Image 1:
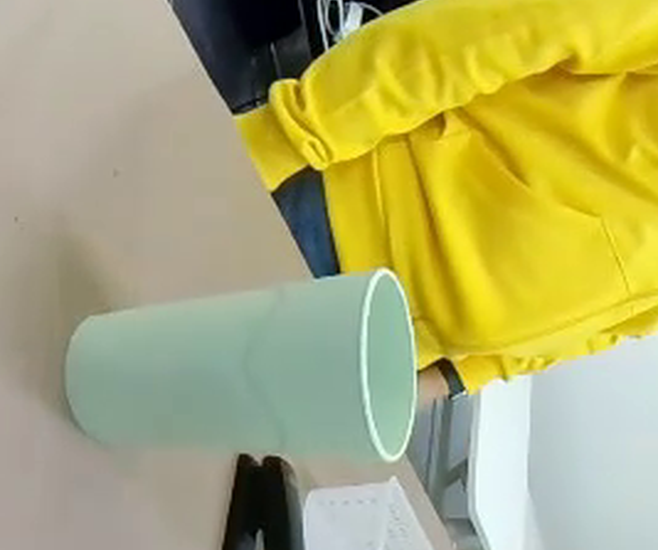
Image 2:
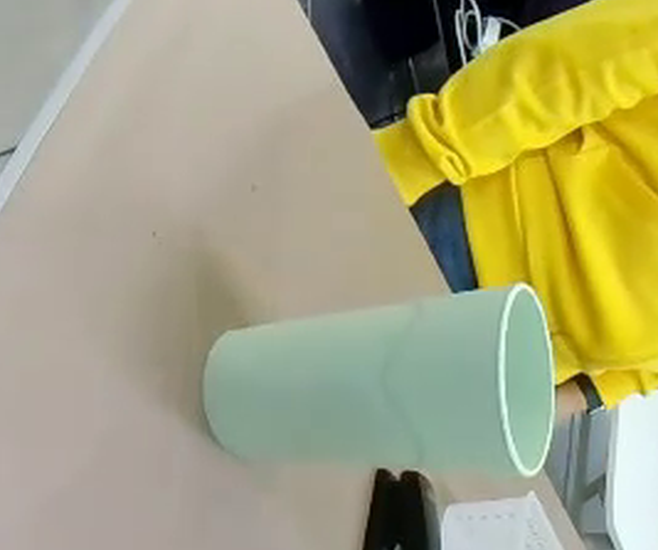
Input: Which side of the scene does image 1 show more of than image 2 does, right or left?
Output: Right.
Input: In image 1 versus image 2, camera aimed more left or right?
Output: Right.
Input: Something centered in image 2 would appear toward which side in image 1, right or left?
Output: Left.
